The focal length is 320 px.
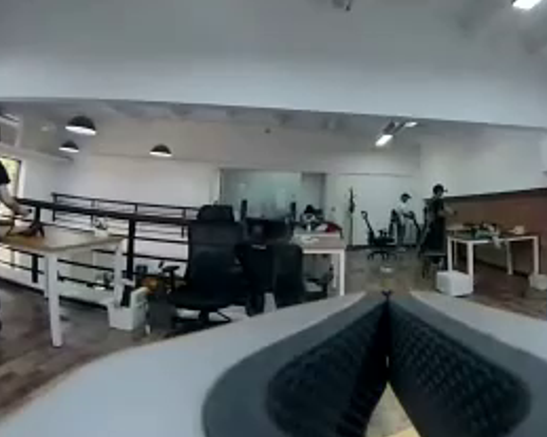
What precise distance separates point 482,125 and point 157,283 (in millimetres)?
3943

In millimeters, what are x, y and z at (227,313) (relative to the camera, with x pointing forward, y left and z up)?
(3160, 447, -885)

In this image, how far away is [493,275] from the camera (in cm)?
458.2

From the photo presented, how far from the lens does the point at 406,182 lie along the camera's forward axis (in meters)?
5.19

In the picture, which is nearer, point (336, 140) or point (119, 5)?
point (119, 5)

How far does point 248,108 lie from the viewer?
331.9 cm

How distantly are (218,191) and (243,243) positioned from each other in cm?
354.6

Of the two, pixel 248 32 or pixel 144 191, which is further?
pixel 144 191

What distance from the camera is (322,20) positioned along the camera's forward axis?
306.6cm

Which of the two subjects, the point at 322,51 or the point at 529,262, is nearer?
the point at 322,51

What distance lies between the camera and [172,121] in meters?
5.53

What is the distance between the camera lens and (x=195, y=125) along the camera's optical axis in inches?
216.45

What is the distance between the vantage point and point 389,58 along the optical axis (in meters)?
3.02

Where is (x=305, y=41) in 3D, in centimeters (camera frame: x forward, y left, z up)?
(311.1, -25.1, 189.0)

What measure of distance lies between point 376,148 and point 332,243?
2240 millimetres

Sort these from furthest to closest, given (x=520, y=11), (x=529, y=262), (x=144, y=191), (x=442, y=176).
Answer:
1. (x=144, y=191)
2. (x=442, y=176)
3. (x=529, y=262)
4. (x=520, y=11)

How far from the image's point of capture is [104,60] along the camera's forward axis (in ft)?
11.04

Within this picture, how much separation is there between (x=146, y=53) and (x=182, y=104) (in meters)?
0.75

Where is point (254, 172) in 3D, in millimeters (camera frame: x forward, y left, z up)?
(5560, 336, 776)

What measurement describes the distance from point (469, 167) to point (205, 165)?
184.19 inches

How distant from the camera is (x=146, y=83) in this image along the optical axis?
332.7cm

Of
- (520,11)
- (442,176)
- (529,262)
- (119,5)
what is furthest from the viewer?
(442,176)

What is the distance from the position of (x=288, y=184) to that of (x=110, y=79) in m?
3.13
